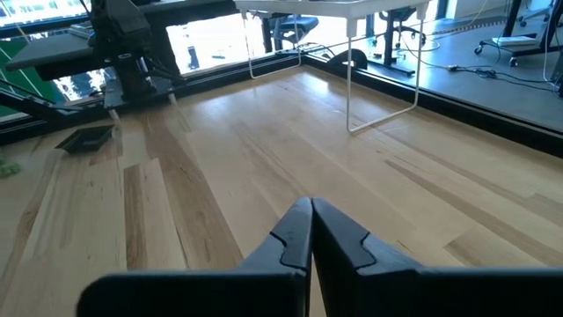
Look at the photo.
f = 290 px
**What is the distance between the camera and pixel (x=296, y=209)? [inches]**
It's 3.7 inches away.

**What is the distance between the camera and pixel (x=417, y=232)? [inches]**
Depth: 9.1 inches.

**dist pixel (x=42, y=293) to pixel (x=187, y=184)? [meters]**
Around 0.150 meters, point to point.

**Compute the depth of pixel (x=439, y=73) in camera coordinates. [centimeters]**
I'd say 286.4 centimeters.

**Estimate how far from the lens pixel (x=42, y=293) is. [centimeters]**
It's about 22.0 centimeters away.

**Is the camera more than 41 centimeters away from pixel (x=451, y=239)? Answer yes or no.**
no

